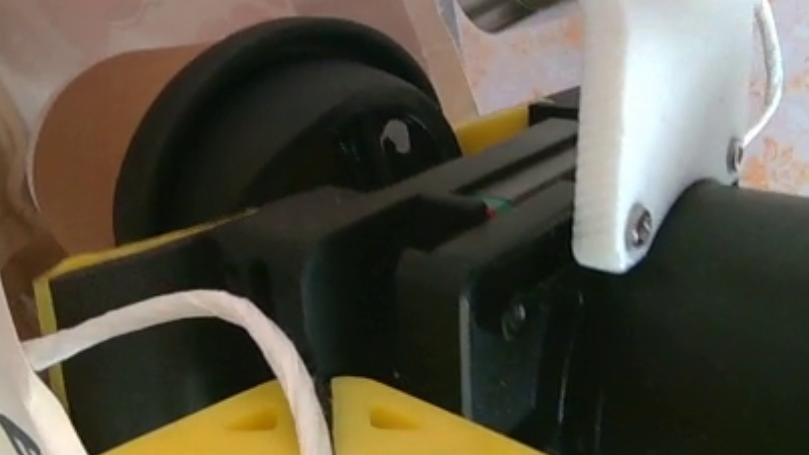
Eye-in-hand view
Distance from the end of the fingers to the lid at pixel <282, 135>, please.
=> approx 2.3 in
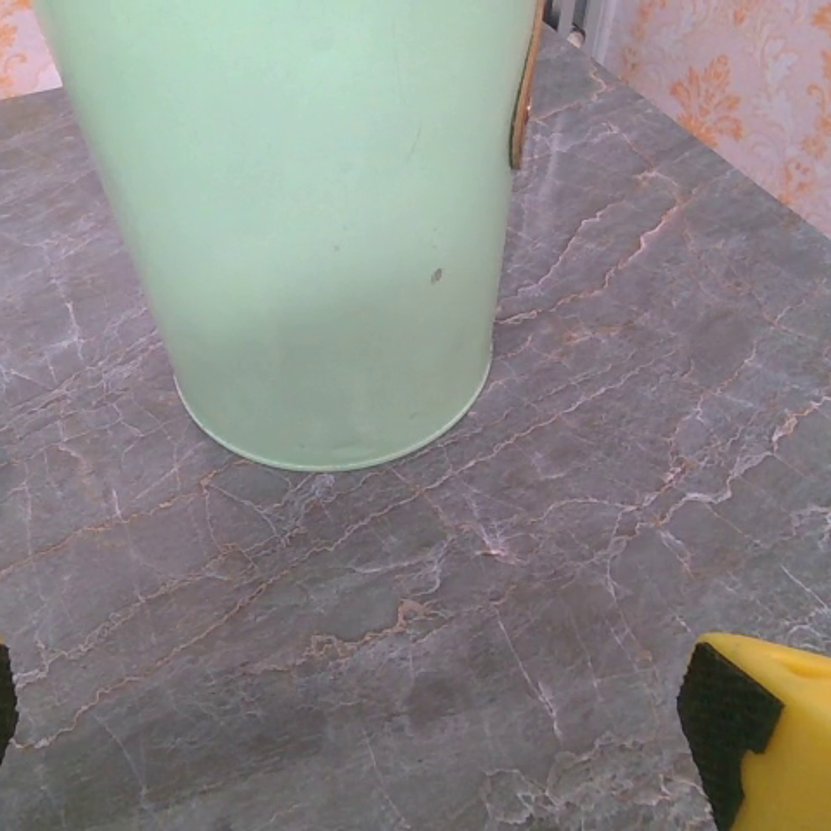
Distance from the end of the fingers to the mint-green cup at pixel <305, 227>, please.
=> approx 3.2 in
